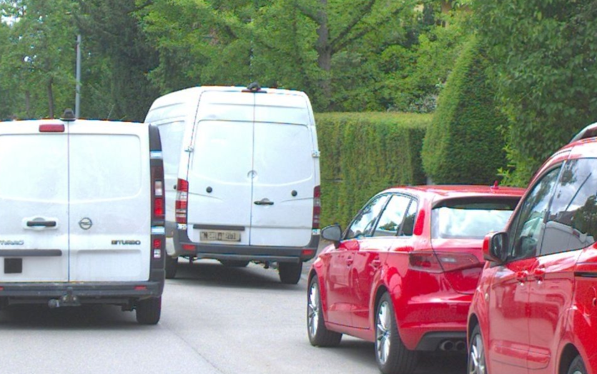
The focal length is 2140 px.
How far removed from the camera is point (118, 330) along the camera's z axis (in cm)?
1940

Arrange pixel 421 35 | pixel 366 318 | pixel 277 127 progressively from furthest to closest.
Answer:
pixel 421 35 → pixel 277 127 → pixel 366 318

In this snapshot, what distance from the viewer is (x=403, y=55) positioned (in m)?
50.4

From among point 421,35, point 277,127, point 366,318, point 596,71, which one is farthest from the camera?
point 421,35

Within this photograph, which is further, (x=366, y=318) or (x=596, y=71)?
(x=596, y=71)

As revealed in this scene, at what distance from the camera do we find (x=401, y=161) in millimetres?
34650

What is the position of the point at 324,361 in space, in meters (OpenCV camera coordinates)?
(0.20, 1.36, 16.86)

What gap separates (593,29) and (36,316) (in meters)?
8.34

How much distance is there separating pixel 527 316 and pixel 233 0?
3423 centimetres

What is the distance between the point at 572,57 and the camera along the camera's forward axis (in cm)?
2533

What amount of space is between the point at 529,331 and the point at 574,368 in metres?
1.12

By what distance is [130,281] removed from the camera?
757 inches

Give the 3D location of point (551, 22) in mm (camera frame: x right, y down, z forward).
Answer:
(2955, -1912, 25199)

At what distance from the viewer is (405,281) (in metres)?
15.6

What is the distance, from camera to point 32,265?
19196 mm

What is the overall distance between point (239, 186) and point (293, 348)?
10142 mm

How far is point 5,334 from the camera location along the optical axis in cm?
1855

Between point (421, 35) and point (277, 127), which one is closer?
point (277, 127)

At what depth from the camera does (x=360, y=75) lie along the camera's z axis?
1919 inches

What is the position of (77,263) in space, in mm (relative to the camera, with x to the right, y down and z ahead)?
(-1962, 673, 18936)

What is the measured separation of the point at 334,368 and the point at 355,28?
3107 centimetres

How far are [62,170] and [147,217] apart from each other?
87 centimetres
